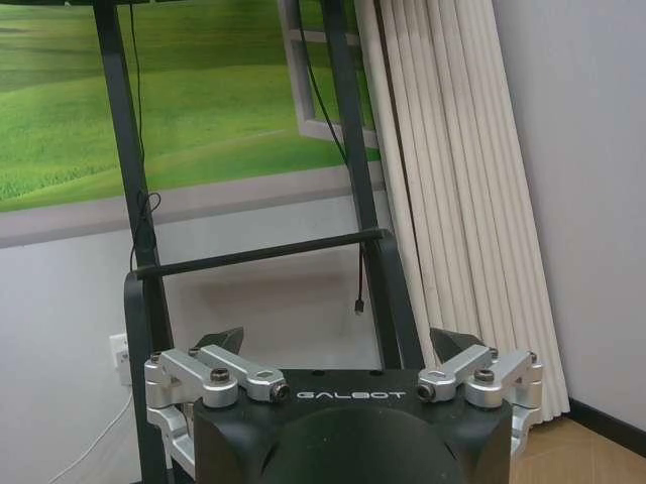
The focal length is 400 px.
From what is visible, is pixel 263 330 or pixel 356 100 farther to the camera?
pixel 263 330

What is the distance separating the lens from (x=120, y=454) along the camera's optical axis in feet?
3.22

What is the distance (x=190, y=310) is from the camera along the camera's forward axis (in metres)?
1.02

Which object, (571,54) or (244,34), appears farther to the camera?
(244,34)

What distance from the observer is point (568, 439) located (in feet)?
3.19

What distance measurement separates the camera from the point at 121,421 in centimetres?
98.2

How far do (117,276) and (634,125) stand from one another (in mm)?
1184

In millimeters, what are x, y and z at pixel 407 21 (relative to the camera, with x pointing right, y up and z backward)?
(226, 560, -979)

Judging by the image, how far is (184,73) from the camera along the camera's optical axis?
1.02 meters

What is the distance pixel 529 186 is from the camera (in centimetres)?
106.0

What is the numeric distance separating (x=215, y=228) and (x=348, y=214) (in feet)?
1.18

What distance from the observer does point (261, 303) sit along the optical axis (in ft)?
3.44

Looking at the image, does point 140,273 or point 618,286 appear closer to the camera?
point 140,273

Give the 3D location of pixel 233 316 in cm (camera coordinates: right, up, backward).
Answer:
(-21.8, -18.6, -103.6)

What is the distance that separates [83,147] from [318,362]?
811 millimetres

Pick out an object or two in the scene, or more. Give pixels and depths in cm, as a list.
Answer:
- pleated white curtain (444, 170): 98.8 cm
- black TV stand (152, 272): 72.8 cm

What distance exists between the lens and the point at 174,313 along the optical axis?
1009 mm

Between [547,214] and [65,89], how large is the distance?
1259 mm
